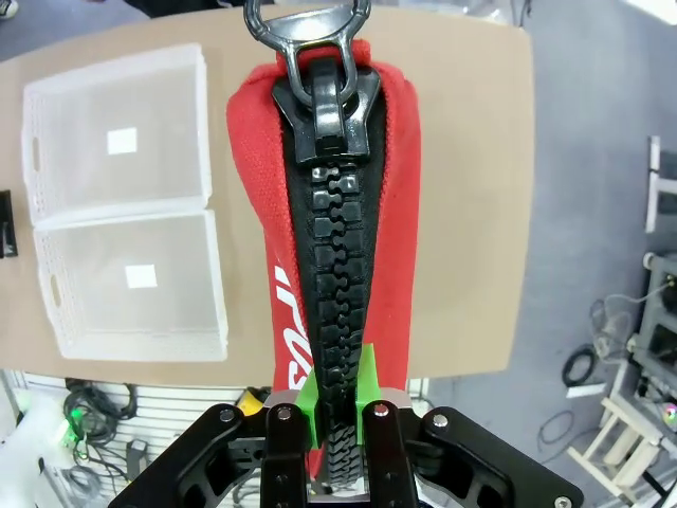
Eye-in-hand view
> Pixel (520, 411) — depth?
179.4 cm.
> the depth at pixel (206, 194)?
45.3 cm.
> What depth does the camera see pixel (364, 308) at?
10.7 cm.
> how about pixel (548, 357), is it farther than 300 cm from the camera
No.
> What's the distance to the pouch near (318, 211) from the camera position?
9.8 cm.
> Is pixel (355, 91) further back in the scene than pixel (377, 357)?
No.
